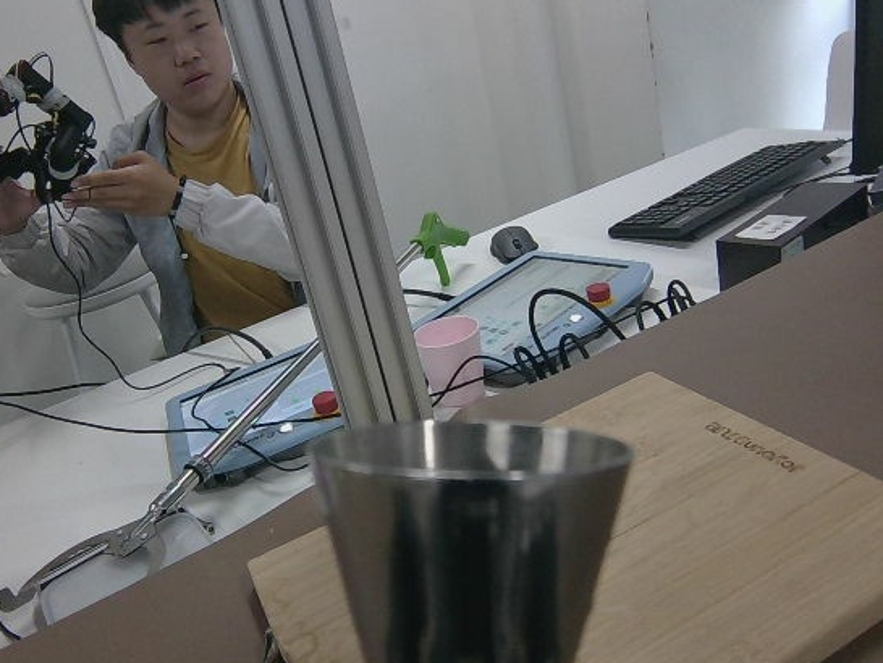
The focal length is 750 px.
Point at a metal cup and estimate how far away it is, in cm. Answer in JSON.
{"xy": [464, 557], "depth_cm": 16.7}
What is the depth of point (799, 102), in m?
2.453
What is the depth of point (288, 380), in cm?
84.5
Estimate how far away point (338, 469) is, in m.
0.192
